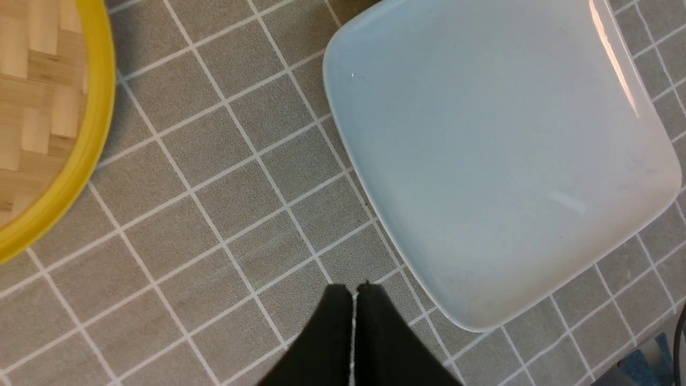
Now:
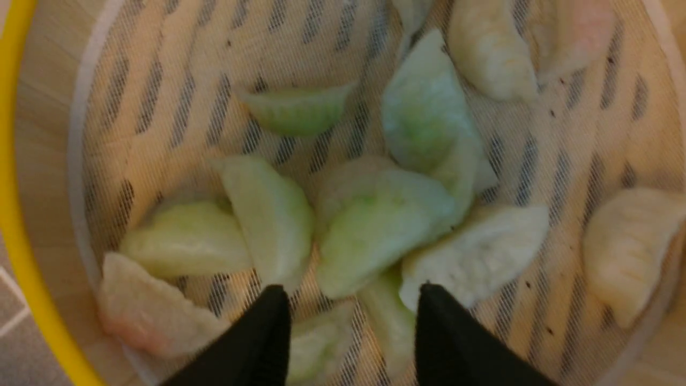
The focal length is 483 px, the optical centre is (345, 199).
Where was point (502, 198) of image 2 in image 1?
out of view
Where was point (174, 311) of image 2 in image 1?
out of view
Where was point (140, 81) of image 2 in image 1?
out of view
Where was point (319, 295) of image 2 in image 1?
out of view
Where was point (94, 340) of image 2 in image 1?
out of view
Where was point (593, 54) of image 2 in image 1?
out of view
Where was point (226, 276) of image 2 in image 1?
out of view
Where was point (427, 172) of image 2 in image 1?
out of view
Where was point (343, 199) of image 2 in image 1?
out of view
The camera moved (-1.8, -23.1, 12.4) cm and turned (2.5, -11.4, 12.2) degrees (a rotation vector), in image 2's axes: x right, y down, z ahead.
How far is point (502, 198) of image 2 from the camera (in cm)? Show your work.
Match in image 1: out of view, so can't triangulate
Depth ≈ 19.2 cm
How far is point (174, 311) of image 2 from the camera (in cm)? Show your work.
Match in image 1: out of view, so can't triangulate
Depth ≈ 16.9 cm
